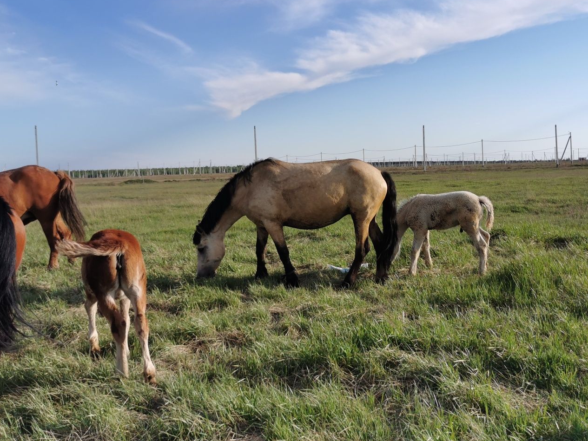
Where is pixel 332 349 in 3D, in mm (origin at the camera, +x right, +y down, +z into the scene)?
(353, 1150, 4029)

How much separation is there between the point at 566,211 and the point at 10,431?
609 inches

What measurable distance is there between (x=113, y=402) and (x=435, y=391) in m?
2.41

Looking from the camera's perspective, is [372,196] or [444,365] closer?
[444,365]

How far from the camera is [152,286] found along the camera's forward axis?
7199 millimetres

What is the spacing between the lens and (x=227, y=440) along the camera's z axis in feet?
9.80

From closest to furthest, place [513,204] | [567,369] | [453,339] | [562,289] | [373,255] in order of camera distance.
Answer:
[567,369]
[453,339]
[562,289]
[373,255]
[513,204]

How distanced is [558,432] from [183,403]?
97.9 inches

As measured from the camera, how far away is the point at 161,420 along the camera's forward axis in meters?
3.17

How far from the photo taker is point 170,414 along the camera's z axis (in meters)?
3.24

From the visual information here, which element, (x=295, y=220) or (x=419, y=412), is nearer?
(x=419, y=412)

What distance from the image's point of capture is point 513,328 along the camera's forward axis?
13.8 feet

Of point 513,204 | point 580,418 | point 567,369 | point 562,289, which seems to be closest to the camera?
point 580,418

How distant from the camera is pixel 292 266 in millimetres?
7224

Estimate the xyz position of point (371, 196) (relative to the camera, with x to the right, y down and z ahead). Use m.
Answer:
(1.27, -0.40, 7.06)

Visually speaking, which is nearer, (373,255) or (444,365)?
(444,365)

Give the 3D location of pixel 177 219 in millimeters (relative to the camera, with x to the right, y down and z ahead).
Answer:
(-4271, -86, 16796)

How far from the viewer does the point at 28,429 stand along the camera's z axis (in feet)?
11.2

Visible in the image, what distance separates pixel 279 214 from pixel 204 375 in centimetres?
367

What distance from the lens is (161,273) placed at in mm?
8037

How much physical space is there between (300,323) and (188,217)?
1286 cm

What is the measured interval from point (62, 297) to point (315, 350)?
463cm

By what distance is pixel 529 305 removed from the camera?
4869 millimetres
